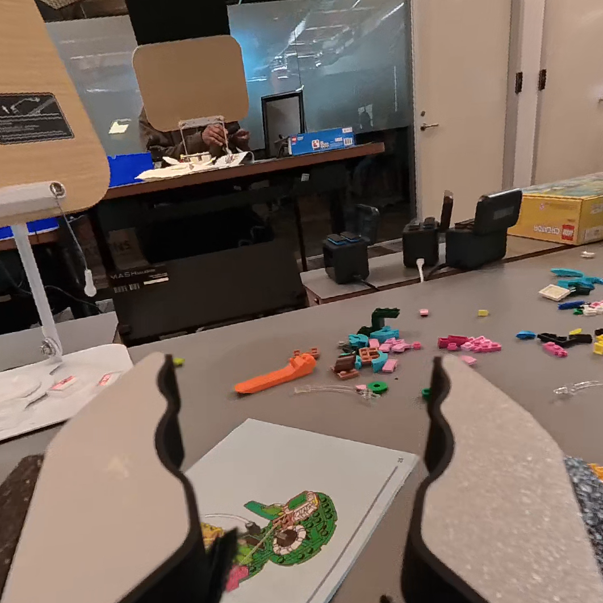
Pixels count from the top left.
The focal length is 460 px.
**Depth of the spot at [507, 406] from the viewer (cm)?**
10.0 cm

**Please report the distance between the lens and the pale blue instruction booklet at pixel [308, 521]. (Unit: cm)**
21.5 cm

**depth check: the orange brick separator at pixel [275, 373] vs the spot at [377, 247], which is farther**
the spot at [377, 247]

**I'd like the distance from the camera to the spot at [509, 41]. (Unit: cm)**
436.3 cm

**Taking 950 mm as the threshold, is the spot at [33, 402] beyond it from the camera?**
no

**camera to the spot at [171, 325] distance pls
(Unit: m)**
0.615 m

